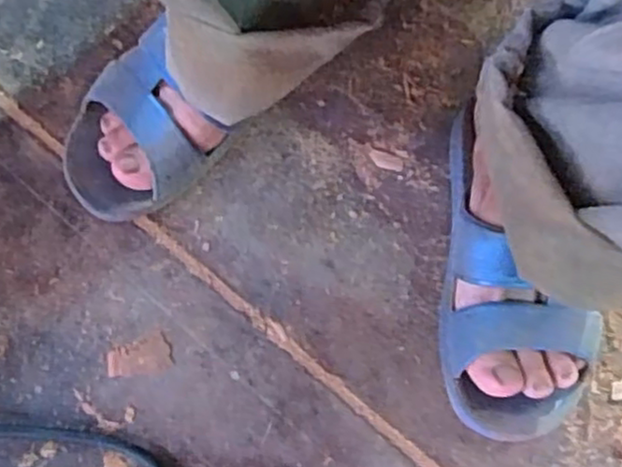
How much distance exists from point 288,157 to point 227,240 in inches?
3.08

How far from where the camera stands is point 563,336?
0.428 meters

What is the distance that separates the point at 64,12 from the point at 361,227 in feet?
0.929

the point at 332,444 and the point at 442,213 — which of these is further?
the point at 442,213

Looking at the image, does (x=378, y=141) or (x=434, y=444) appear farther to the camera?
(x=378, y=141)

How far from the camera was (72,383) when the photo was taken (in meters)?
0.442

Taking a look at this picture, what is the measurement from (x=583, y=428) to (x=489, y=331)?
0.332ft

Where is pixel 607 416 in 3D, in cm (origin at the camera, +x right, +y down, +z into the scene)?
(19.7, 12.4, 46.0)

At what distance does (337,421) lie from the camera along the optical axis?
0.445 m

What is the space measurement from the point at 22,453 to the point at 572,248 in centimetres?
34.9

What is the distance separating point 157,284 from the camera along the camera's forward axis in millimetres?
472

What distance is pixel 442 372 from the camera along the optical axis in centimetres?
44.7

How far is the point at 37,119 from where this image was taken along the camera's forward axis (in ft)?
1.676

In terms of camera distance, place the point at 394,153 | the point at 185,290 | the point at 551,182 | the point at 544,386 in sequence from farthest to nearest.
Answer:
the point at 394,153 > the point at 185,290 > the point at 544,386 > the point at 551,182

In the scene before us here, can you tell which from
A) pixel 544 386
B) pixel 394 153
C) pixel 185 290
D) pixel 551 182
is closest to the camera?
pixel 551 182

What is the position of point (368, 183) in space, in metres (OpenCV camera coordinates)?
(0.041, -0.034, 0.512)

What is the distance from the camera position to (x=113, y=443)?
16.89 inches

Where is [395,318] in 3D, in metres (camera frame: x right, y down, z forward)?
(0.057, 0.061, 0.478)

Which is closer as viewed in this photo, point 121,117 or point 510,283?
point 510,283

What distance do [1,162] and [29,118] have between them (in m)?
0.039

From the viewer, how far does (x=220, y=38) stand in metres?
0.377

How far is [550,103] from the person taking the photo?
1.250 ft

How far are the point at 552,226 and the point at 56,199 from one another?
0.331m
